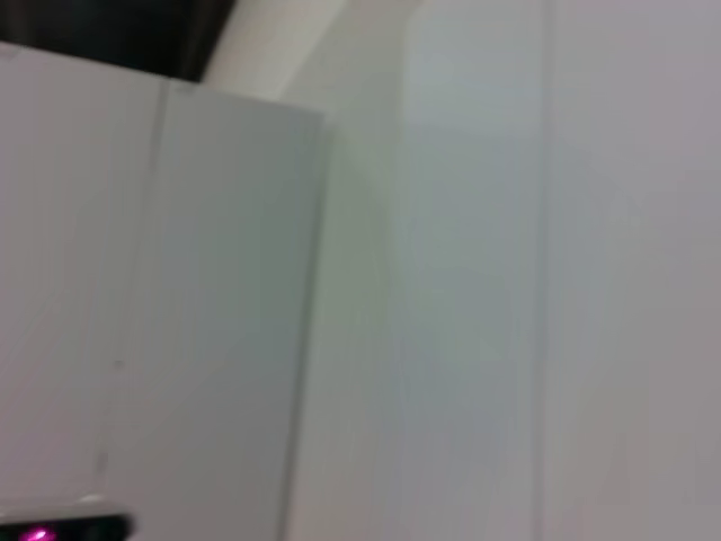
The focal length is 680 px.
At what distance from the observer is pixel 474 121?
25.46 inches

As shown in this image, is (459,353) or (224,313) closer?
(459,353)

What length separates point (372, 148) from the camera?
84.6 cm

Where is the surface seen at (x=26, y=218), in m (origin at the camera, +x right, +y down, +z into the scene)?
(-0.402, -0.064, 0.810)

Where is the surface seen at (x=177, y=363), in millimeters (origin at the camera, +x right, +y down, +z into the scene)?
(-239, 114, 856)

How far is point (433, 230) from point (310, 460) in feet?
1.162

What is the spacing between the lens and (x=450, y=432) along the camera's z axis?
1.967 feet

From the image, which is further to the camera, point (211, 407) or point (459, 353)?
point (211, 407)

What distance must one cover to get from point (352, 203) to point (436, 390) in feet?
1.072

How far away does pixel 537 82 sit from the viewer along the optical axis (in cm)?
57.0

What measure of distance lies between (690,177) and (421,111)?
373mm

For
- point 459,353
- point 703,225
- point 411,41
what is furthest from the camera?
point 411,41

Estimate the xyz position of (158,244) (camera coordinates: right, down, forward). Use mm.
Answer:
(-266, -36, 868)

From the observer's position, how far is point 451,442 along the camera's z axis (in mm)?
595

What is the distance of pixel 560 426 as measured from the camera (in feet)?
1.580

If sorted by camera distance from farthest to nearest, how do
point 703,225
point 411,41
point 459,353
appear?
point 411,41, point 459,353, point 703,225

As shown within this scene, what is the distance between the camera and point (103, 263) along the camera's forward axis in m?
0.838

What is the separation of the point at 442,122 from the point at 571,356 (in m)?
0.313

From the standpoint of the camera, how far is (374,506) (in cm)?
69.5

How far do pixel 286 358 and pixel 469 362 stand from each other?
0.380m

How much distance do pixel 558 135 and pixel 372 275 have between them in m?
0.309

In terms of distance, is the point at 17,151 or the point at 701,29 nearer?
the point at 701,29

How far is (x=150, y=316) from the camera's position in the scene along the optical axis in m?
0.852
